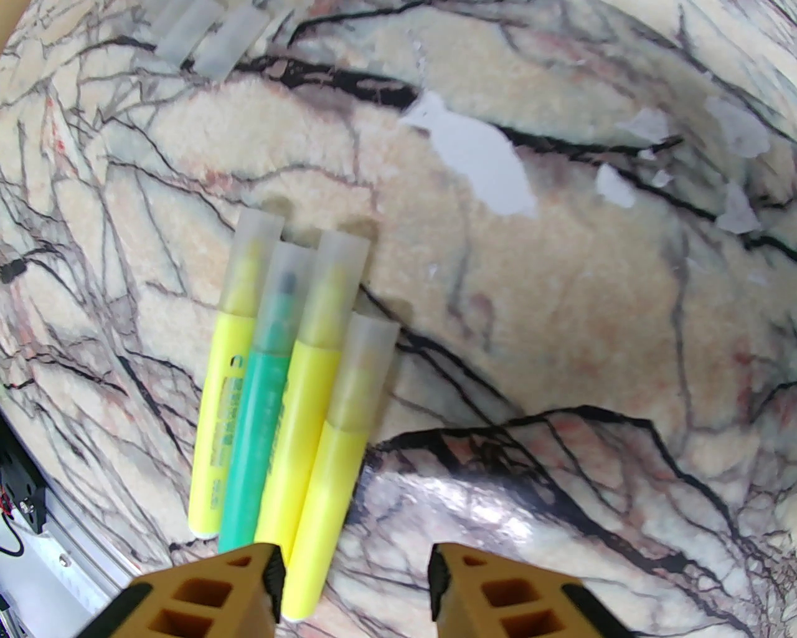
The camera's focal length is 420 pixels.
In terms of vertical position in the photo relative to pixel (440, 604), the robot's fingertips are further up.
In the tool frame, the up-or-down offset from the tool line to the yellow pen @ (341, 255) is 1.8 inches up.
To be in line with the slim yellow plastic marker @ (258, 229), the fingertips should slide 1.3 inches to the left.
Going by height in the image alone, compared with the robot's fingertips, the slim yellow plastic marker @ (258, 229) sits higher.
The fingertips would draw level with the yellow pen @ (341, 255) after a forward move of 2.4 inches.
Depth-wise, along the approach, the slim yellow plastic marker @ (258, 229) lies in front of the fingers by 2.7 inches.
